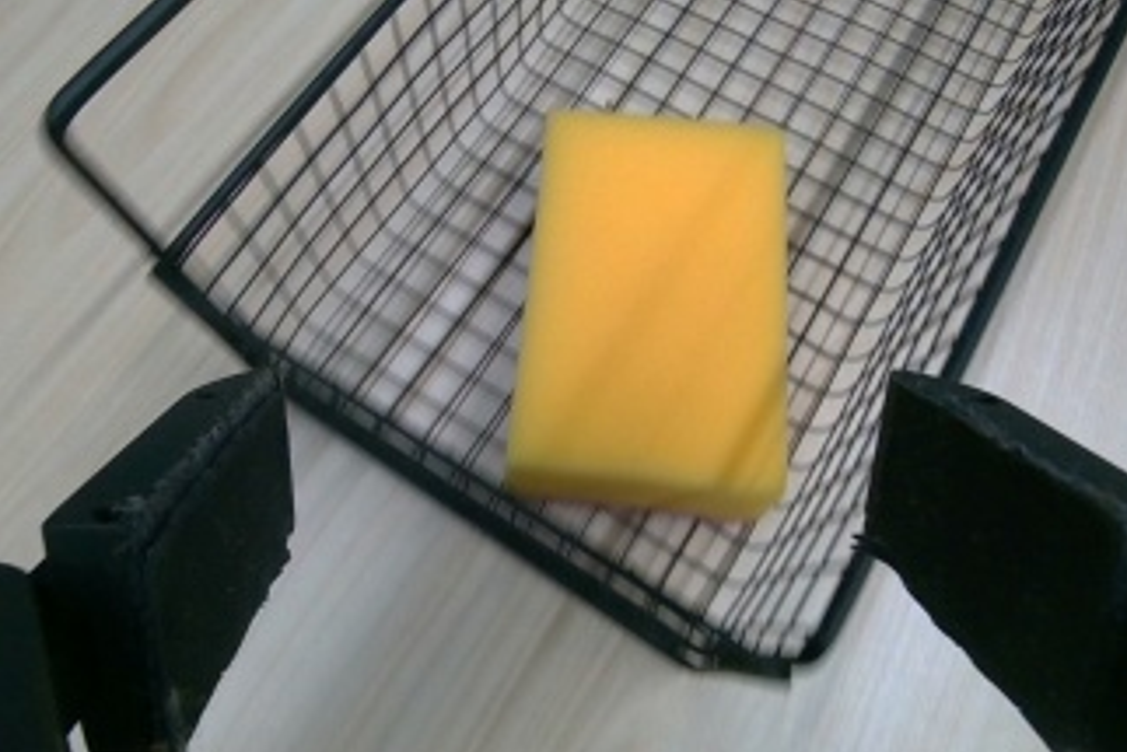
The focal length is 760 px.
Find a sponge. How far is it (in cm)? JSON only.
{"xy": [659, 309], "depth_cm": 20.1}
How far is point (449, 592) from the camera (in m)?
0.207
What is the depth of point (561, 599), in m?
0.206
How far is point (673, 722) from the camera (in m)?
0.196
